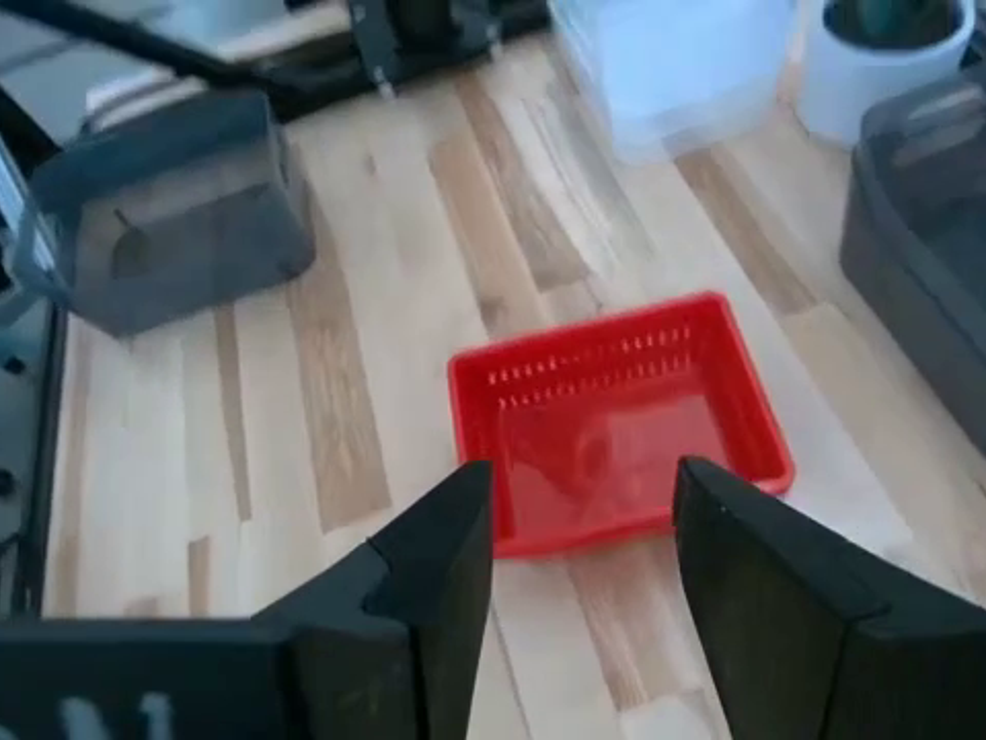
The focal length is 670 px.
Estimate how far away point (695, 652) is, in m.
0.34
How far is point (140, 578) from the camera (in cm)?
42.1
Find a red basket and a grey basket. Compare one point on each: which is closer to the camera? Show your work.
Red basket: at (602, 397), depth ≈ 40.7 cm
Grey basket: at (165, 227), depth ≈ 58.4 cm
Depths: 40.7 < 58.4
Answer: red basket
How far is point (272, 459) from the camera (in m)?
0.45
